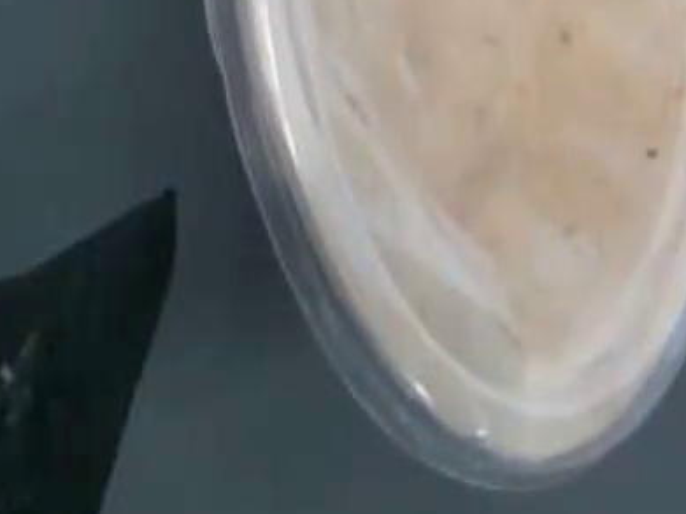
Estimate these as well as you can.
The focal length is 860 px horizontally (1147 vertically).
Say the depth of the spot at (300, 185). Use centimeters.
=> Somewhere near 11.7 cm.
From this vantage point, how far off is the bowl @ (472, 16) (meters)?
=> 0.225 m from the camera.
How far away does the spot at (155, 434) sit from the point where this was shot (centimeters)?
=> Roughly 17.6 cm.
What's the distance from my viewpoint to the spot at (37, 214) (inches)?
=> Roughly 6.5 in from the viewpoint.
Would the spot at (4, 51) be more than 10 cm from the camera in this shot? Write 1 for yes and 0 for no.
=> 1
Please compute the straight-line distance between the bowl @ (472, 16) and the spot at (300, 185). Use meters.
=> Close to 0.122 m.
